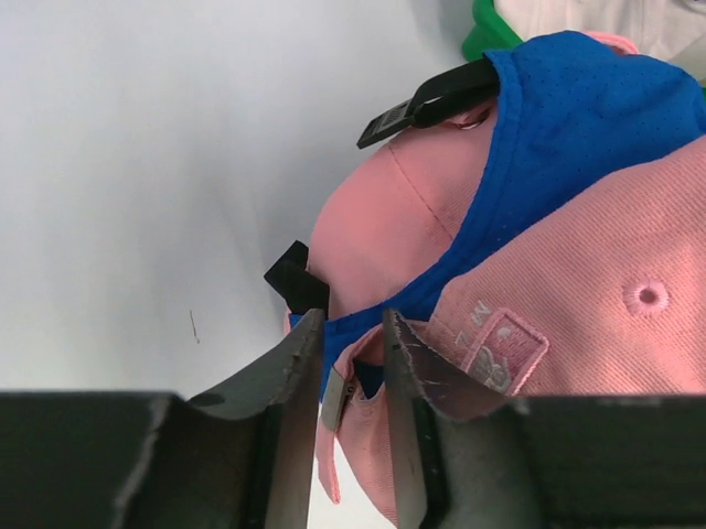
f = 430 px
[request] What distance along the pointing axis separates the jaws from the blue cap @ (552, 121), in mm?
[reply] Approximately 39 millimetres.
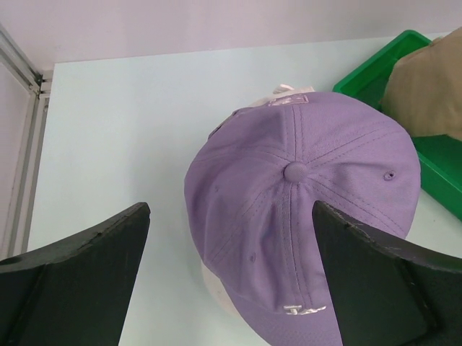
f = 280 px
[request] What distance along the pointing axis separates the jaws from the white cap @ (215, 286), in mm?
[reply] Approximately 44 millimetres.
